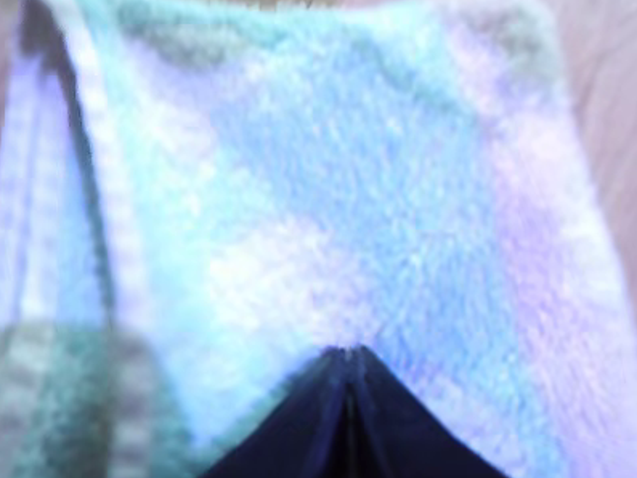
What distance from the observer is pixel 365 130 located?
0.572 ft

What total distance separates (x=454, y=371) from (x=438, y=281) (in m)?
0.020

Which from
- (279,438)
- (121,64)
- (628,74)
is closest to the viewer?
(279,438)

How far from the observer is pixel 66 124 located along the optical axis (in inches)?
6.41

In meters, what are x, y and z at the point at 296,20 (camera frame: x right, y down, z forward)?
(-0.006, -0.057, 0.187)

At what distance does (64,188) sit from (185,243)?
2.9 centimetres

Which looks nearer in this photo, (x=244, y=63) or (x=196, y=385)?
(x=196, y=385)

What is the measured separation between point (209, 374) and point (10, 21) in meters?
0.096

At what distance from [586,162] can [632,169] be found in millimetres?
14

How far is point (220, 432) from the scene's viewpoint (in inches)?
5.47

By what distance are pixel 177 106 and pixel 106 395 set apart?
68mm

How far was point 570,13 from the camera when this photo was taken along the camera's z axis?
0.707 feet

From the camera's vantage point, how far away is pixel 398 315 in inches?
6.18

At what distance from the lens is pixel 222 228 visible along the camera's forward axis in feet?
0.518

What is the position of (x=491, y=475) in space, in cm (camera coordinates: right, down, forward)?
(2.1, 2.8, 8.8)

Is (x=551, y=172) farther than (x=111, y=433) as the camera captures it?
Yes

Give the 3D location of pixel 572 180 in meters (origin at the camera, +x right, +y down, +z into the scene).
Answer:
(0.065, -0.015, 0.185)

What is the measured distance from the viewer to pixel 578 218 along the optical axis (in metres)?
0.180

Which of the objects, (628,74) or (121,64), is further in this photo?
(628,74)

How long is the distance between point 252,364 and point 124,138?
58mm

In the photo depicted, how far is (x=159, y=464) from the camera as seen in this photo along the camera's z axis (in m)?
0.134

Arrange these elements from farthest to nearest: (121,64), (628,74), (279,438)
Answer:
(628,74) > (121,64) > (279,438)

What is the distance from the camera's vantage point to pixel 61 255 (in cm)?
15.0
